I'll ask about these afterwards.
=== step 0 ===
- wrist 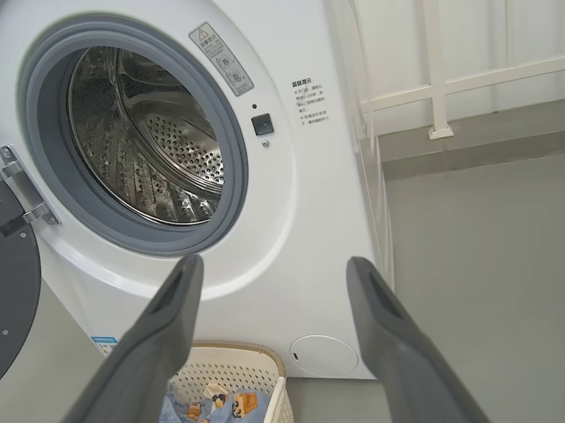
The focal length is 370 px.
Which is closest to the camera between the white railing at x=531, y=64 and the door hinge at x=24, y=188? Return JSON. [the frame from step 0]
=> {"value": "door hinge"}
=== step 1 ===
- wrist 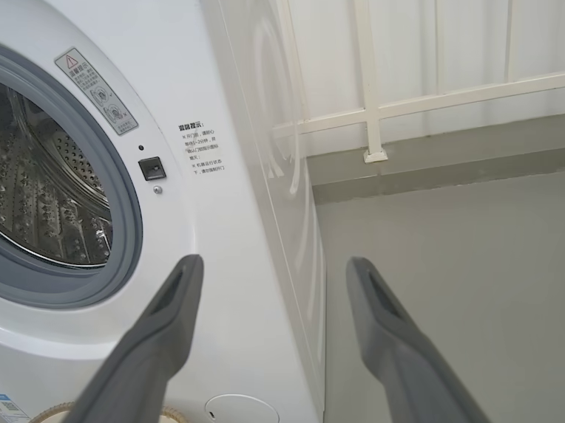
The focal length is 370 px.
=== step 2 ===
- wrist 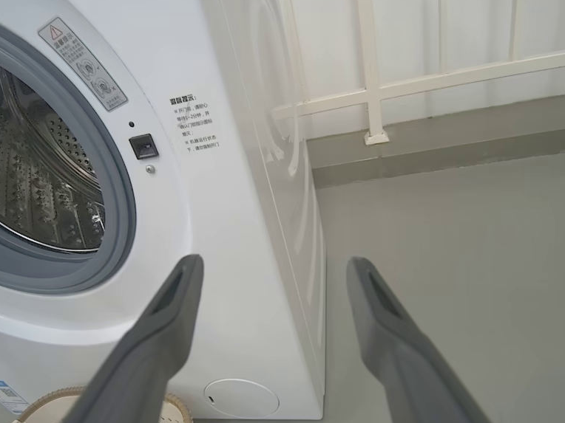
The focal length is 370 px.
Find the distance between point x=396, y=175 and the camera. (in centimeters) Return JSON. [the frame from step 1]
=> {"value_cm": 105.8}
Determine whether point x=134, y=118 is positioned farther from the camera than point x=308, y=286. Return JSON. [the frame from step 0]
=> {"value": true}
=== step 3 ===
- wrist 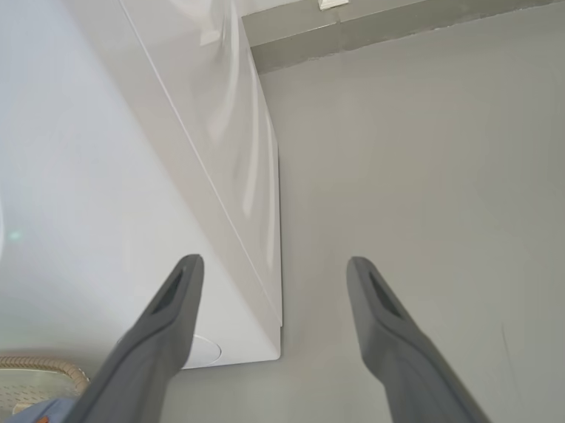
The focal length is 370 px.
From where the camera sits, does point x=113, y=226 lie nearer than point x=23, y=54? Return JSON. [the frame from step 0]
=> {"value": false}
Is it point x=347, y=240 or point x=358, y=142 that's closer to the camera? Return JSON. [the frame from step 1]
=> {"value": "point x=347, y=240"}
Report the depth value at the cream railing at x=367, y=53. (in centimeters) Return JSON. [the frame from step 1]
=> {"value_cm": 99.0}
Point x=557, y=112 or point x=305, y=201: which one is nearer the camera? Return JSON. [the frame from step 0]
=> {"value": "point x=305, y=201"}
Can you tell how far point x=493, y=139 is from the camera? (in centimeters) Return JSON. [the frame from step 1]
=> {"value_cm": 110.3}
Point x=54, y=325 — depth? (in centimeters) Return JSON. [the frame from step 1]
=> {"value_cm": 47.4}
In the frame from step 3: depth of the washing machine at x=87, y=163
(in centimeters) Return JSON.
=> {"value_cm": 18.4}
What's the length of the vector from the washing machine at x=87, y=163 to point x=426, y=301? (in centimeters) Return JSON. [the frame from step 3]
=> {"value_cm": 37.6}
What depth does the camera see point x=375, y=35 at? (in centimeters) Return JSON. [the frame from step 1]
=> {"value_cm": 100.9}
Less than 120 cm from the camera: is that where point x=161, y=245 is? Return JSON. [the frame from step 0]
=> {"value": true}
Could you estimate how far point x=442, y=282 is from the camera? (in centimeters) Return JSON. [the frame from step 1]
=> {"value_cm": 75.1}
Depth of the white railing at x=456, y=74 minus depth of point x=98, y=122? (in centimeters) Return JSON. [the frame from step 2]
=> {"value_cm": 71.4}
